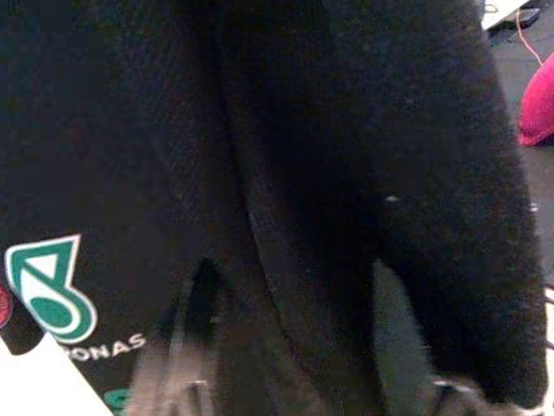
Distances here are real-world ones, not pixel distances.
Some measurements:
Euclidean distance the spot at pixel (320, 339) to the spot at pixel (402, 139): 6 cm.
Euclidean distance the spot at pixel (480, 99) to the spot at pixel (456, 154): 1 cm.
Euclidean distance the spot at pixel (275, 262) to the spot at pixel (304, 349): 2 cm.
